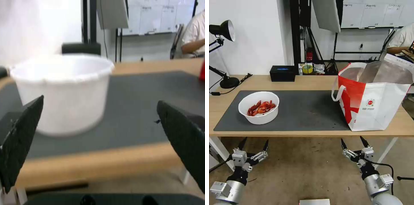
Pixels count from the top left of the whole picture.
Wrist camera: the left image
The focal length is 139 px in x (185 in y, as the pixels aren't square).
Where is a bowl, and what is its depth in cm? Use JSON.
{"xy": [63, 91], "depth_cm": 25.1}
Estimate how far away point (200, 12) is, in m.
1.87
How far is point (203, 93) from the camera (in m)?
0.45
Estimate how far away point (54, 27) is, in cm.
78.2
